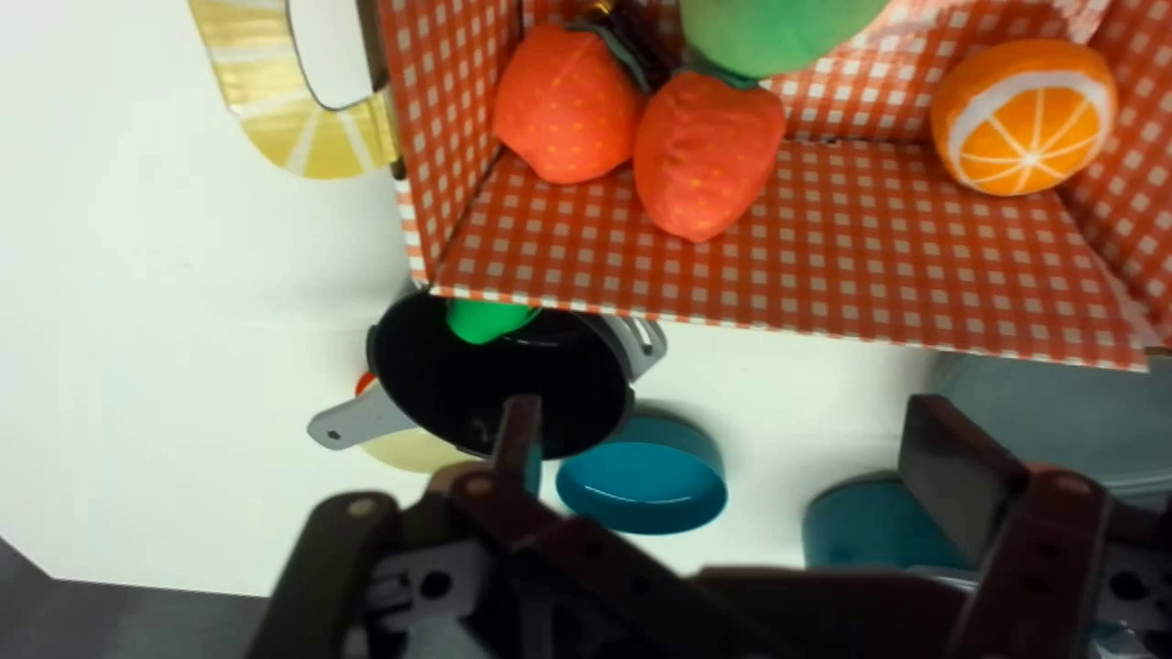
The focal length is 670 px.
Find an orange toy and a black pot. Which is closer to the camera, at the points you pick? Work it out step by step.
Orange toy: pixel (1025, 118), depth ≈ 22.8 cm
Black pot: pixel (495, 385), depth ≈ 33.9 cm
Comparison: 22.8 < 33.9
Closer: orange toy
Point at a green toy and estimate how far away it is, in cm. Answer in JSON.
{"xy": [770, 27], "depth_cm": 19.9}
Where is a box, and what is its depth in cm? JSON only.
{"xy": [824, 248], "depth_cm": 25.3}
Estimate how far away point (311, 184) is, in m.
0.337
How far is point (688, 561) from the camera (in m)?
0.564
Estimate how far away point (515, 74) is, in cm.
24.0
